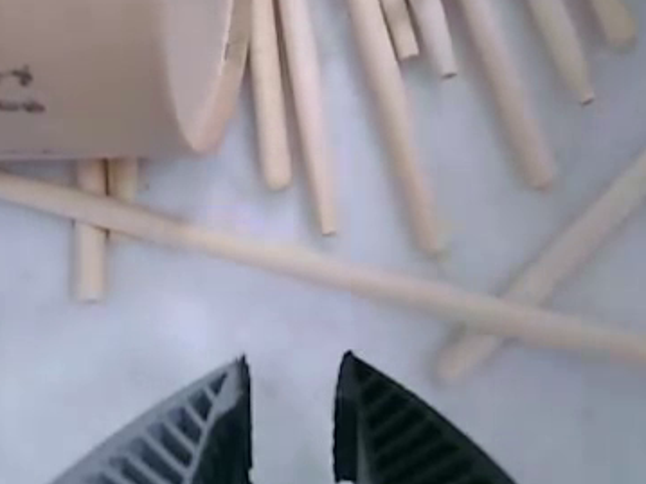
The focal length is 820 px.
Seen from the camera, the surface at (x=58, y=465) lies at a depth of 0.175 meters.
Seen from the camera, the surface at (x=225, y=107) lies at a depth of 0.159 meters.
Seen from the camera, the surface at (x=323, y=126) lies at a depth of 0.172 meters.
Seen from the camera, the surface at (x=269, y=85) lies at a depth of 0.171 meters.
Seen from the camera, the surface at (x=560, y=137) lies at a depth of 0.177 meters.
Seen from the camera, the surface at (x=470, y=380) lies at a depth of 0.175 meters.
